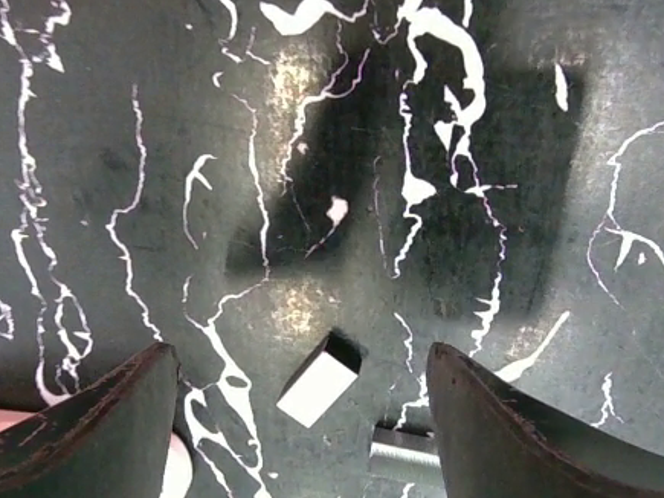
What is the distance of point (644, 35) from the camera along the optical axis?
0.130 m

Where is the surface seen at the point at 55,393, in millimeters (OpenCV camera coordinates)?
(-96, 50, 202)

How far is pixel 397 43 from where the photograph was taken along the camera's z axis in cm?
14.0

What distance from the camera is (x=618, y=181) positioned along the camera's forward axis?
14.2 cm

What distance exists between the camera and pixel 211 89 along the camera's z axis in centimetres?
15.2

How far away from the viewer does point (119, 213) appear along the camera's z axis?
0.170m

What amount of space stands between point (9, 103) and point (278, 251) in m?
0.085

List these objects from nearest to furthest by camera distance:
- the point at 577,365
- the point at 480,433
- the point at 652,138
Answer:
the point at 480,433, the point at 652,138, the point at 577,365

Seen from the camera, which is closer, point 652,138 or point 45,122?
point 652,138

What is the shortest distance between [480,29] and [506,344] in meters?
0.080

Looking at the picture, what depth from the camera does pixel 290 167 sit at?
15.6 cm

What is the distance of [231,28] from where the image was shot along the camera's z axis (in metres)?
0.146

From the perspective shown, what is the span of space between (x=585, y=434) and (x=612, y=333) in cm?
7.6

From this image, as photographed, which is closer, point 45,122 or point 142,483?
point 142,483

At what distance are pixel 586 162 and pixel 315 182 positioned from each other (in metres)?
0.065

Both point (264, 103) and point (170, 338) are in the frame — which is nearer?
point (264, 103)

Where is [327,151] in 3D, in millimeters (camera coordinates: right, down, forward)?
(-1, -24, 152)

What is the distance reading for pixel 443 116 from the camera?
0.144 metres

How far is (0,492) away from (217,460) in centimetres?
14.5

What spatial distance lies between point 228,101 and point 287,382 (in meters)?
0.084

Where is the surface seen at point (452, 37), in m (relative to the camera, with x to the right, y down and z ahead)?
(0.027, -0.047, 0.137)

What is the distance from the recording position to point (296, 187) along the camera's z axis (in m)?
0.157

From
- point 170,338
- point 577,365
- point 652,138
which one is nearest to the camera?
point 652,138
